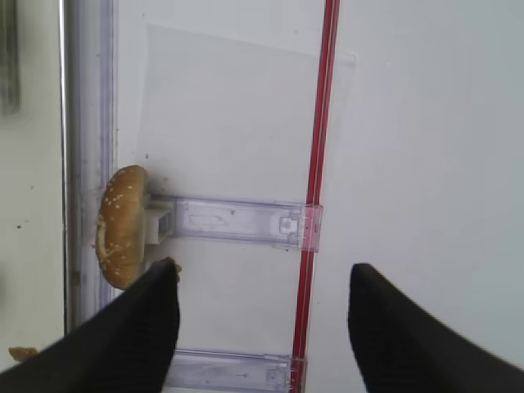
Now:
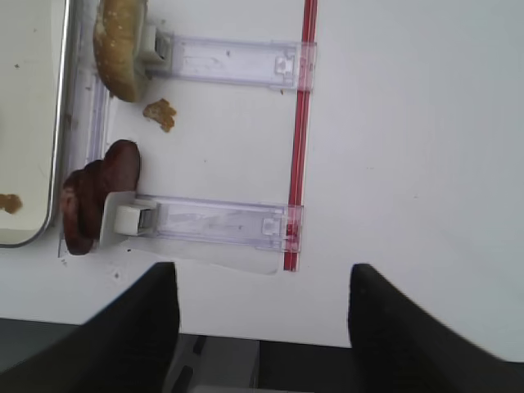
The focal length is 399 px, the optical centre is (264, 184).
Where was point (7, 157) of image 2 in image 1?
[21, 312]
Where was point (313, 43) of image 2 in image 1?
[319, 206]
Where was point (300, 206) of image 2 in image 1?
[303, 359]
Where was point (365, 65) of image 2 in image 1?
[371, 225]
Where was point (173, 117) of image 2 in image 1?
[179, 273]
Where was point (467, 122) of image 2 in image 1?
[471, 282]
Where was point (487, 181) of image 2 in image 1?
[486, 337]
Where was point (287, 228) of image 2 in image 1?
[291, 379]
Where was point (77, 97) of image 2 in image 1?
[83, 253]
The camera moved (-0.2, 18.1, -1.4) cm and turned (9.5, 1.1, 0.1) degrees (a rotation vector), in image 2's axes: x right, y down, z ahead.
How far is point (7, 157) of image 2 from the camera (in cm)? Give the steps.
Match in image 1: (21, 312)
Lens distortion: small
Without the rotation = (21, 312) rotated by (-9.5, -1.1, -0.1) degrees = (-7, 393)
Parallax in y = 393 - 157 = 236 px
Pixels from centre = 393 - 184 = 209 px
Depth = (focal length · move down - pixels from centre · move ahead) / parallax = (399 · 18.1 - 209 · (-1.4)) / 236 = (7221.9 - (-292.6)) / 236 = 7514.5 / 236 = 31.8 cm
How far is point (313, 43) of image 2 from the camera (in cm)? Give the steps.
Match in image 1: (319, 206)
Lens distortion: small
Without the rotation = (319, 206) rotated by (-9.5, -1.1, -0.1) degrees = (312, 273)
Parallax in y = 273 - 43 = 230 px
Pixels from centre = 273 - 184 = 89 px
Depth = (focal length · move down - pixels from centre · move ahead) / parallax = (399 · 18.1 - 89 · (-1.4)) / 230 = (7221.9 - (-124.6)) / 230 = 7346.5 / 230 = 31.9 cm
